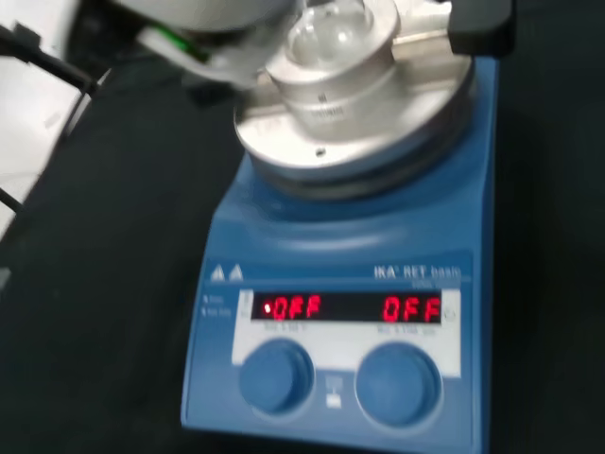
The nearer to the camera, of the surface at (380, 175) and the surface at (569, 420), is the surface at (569, 420).
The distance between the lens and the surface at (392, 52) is 32.0 centimetres.
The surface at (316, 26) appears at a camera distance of 32.3 centimetres.
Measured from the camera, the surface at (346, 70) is 30.2 centimetres away.
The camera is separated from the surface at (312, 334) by 30.2 centimetres.
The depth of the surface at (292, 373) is 29.0 centimetres.
